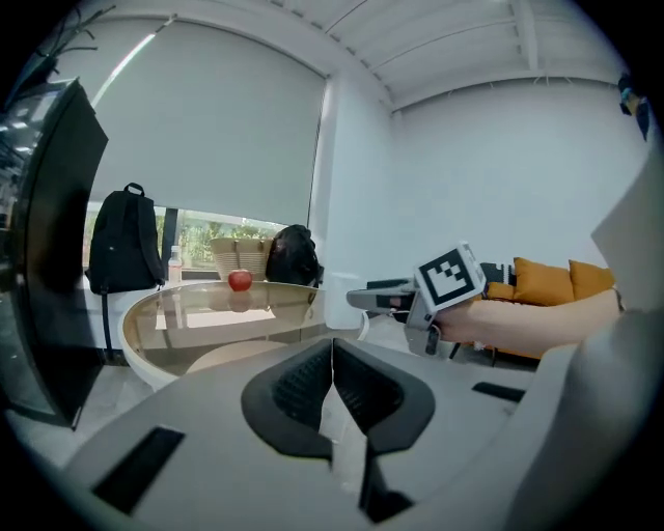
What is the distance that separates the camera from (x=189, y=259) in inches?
29.76

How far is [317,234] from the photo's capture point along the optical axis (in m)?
1.156

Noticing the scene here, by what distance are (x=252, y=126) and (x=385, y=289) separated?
132.9 centimetres

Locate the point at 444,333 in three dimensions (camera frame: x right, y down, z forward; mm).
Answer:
(161, 102, 184)

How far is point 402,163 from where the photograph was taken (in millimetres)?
1694

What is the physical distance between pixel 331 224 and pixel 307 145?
29.56 inches

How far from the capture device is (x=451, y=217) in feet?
4.369

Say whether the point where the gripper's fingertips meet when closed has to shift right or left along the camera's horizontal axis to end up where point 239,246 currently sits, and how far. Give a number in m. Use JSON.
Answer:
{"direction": "left", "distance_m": 0.490}

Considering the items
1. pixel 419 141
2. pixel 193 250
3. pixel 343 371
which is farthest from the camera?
pixel 419 141

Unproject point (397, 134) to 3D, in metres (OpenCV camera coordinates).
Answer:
(0.917, -1.750, 1.712)

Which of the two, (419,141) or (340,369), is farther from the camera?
(419,141)

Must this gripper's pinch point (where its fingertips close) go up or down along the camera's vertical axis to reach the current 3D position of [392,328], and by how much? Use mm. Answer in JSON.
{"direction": "down", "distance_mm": 559}

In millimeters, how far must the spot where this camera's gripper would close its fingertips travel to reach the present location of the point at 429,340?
166

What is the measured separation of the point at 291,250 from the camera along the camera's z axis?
822 millimetres

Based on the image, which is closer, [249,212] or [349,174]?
[249,212]

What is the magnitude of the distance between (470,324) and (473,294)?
53 millimetres

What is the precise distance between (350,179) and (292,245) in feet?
2.572

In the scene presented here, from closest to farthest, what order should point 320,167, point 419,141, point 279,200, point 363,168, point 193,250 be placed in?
point 193,250 → point 279,200 → point 320,167 → point 363,168 → point 419,141

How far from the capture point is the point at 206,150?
684 mm

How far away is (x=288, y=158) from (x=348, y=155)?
49.1cm

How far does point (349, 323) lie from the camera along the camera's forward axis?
0.292 meters

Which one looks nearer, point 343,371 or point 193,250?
point 343,371

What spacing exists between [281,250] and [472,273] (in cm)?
83.3

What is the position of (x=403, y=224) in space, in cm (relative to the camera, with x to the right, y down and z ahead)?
(83.1, -43.1, 169.6)

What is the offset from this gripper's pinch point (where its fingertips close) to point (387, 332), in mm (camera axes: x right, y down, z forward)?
(479, 555, 1137)

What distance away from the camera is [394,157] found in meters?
1.708

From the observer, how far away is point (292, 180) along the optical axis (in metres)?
1.097
